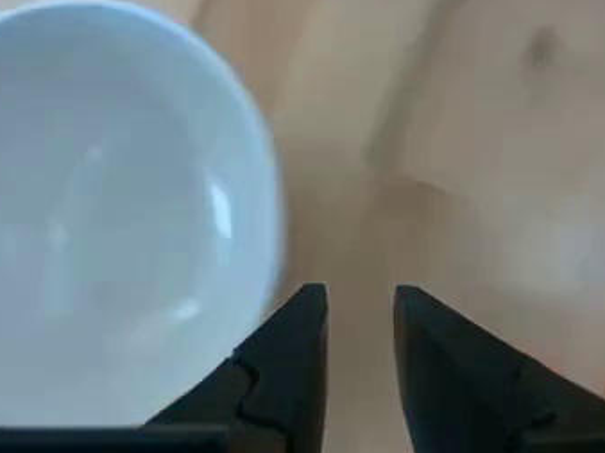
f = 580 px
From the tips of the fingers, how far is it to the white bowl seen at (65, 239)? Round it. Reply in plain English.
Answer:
roughly 18 cm
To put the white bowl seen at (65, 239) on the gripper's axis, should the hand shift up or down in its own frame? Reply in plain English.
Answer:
Go down.
